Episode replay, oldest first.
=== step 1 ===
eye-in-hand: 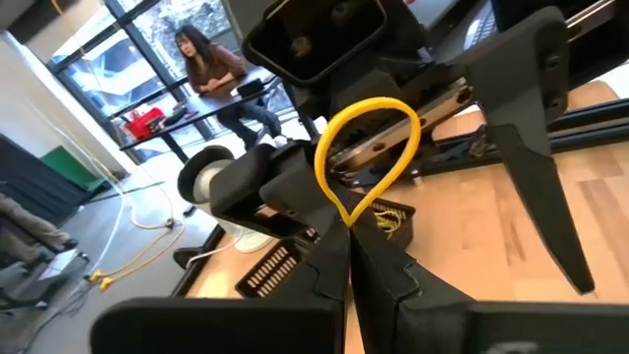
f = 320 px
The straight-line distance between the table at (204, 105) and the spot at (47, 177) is three hundred sixteen centimetres.
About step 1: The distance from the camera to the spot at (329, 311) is three centimetres.
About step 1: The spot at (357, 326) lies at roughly thirty-nine centimetres from the camera.
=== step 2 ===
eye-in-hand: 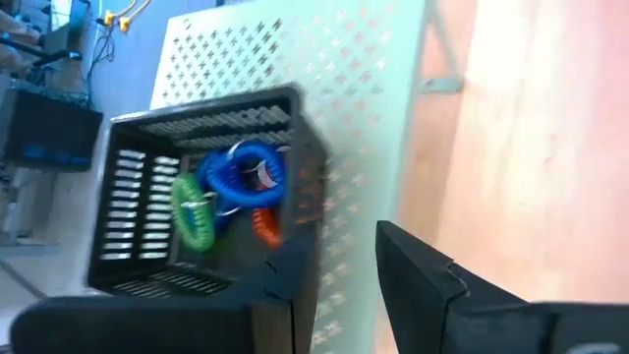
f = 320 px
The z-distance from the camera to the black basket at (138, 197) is twenty-three centimetres.
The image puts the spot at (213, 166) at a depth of twenty-two centimetres.
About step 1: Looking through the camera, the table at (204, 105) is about two hundred thirty-six centimetres away.
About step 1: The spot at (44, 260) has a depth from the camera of three hundred thirty centimetres.
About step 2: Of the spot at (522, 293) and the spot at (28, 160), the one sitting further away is the spot at (28, 160).
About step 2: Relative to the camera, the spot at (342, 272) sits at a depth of seventeen centimetres.
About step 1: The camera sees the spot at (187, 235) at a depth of two hundred sixty-six centimetres.
